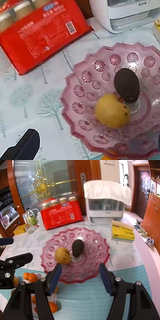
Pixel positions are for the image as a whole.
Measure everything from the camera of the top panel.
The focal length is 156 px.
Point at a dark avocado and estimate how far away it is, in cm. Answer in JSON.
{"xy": [126, 85], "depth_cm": 33.1}
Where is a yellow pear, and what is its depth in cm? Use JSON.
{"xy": [112, 112], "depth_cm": 28.2}
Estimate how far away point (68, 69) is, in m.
0.452
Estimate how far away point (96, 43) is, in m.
0.503
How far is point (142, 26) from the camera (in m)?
0.527
